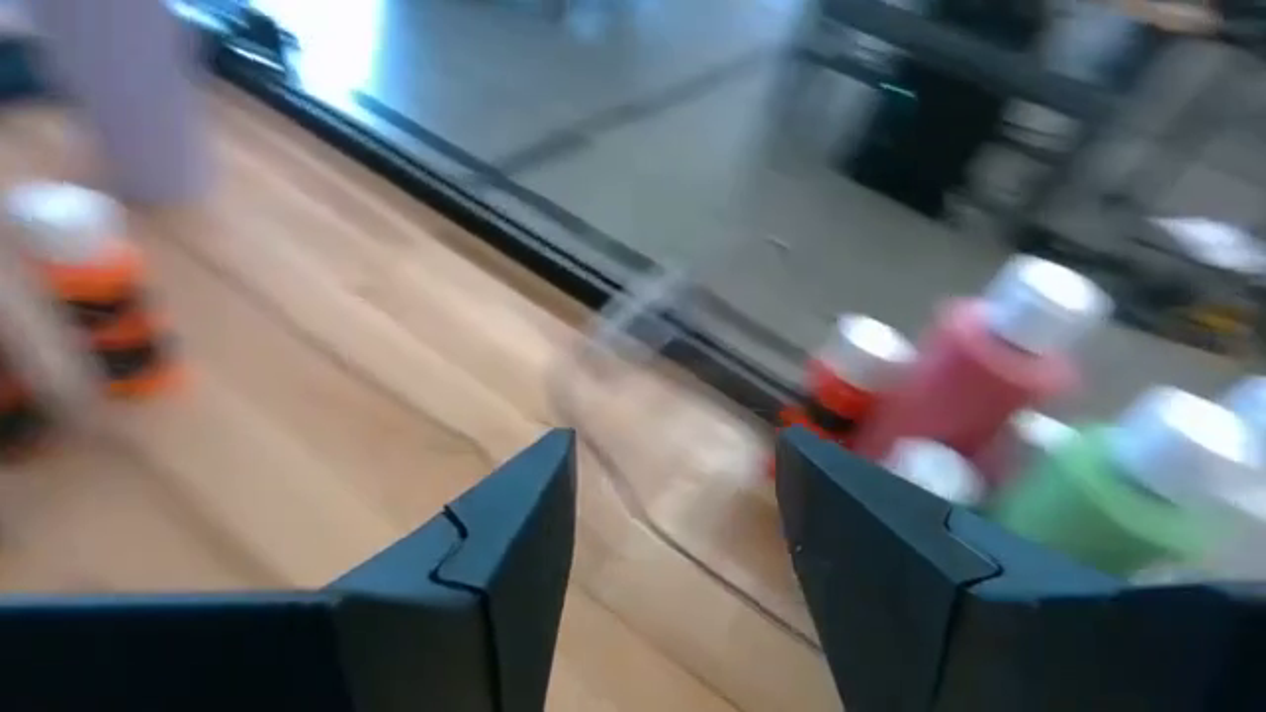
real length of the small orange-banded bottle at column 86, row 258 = 0.10 m
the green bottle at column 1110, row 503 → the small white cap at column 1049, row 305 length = 0.07 m
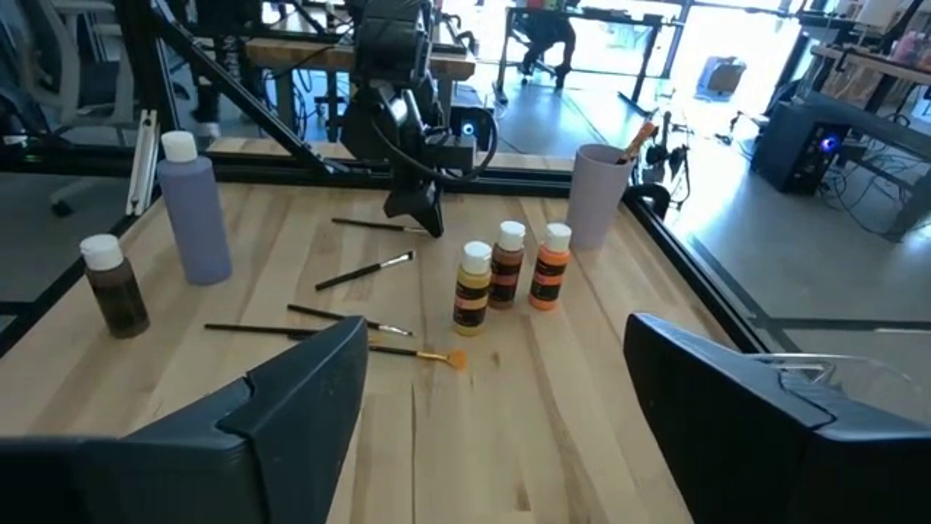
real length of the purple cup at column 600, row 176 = 0.14 m
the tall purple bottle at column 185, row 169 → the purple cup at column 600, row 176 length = 0.47 m
